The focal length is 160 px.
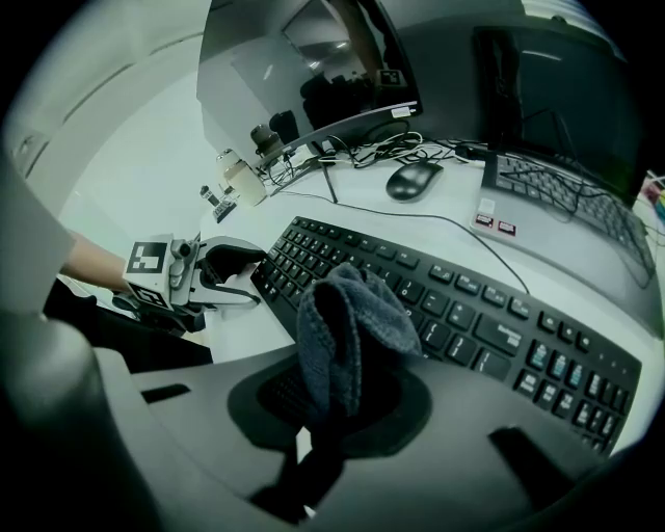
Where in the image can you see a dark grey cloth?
(347,327)

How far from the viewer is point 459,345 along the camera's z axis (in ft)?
0.242

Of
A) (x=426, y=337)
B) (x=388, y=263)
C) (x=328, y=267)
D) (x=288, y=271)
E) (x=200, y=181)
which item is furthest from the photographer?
(x=200, y=181)

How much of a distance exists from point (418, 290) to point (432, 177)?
17.6cm

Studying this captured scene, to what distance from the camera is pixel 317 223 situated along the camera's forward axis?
0.205m

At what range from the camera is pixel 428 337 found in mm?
86

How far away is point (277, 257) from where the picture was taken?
0.214m

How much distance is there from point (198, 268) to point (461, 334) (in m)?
0.312

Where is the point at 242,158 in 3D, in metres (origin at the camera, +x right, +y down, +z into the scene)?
(-0.355, -0.420, 0.504)

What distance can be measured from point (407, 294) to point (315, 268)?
95 mm

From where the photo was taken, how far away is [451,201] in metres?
0.164

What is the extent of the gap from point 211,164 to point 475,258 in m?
2.520

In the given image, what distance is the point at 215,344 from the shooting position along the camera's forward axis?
20.1 cm

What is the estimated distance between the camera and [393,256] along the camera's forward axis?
127 mm

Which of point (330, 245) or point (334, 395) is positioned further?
point (330, 245)

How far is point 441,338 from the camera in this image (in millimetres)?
82

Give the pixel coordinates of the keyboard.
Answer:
[488, 323]

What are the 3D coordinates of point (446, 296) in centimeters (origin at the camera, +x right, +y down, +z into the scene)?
(7.7, 2.2, 9.2)

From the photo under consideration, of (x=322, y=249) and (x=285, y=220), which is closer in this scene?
(x=322, y=249)
